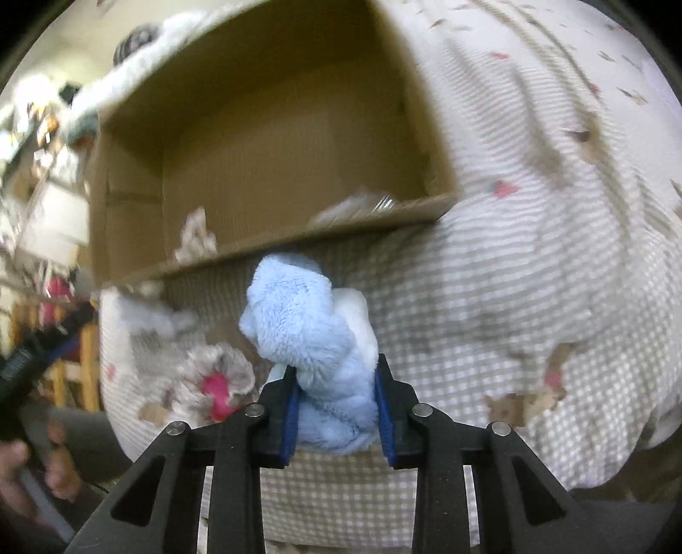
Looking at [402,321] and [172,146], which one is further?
[172,146]

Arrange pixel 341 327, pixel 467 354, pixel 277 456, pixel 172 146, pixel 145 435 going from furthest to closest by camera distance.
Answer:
pixel 172 146
pixel 145 435
pixel 467 354
pixel 341 327
pixel 277 456

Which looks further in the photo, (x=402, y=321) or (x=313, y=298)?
(x=402, y=321)

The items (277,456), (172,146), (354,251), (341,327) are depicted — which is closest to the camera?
(277,456)

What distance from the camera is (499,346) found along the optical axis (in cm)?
12.9

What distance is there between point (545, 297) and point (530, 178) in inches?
3.86

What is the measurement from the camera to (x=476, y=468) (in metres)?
0.063

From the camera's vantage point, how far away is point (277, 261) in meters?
0.111

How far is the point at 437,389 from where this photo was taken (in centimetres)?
13.7

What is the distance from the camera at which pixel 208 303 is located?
20.2cm

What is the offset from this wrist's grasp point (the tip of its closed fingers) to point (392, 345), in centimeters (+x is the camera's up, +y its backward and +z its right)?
(0.7, -2.4, 3.1)

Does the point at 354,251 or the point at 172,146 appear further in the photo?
the point at 172,146

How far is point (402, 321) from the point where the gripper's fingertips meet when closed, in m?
0.047

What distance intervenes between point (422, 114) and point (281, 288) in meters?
0.146

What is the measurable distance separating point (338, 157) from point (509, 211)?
0.135 meters

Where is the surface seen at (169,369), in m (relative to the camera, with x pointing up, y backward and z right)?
(-0.073, -0.212, -0.167)

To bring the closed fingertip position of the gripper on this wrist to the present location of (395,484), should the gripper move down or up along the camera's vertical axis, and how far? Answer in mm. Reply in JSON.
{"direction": "down", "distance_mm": 78}

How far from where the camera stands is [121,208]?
0.597 feet

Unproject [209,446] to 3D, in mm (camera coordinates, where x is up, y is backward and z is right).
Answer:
(-47, -65, -41)

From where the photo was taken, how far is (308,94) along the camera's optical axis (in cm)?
19.0

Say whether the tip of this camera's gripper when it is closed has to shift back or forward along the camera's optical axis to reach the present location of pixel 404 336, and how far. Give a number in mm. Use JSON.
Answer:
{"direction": "forward", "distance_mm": 21}

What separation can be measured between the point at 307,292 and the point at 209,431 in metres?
0.063

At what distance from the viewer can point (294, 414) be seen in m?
0.090

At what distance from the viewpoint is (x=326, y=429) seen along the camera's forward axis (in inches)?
3.88

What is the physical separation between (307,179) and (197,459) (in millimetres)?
201

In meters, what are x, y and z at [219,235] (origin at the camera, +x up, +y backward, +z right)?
(0.055, -0.220, -0.111)

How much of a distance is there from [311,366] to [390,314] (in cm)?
7.3
